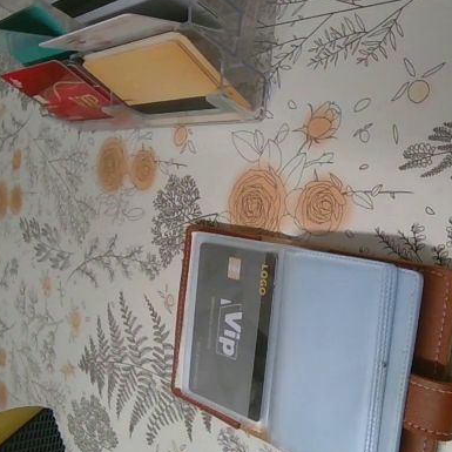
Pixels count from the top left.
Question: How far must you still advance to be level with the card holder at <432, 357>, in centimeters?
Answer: 7

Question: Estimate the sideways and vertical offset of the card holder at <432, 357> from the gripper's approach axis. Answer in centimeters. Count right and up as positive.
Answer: +6, -4

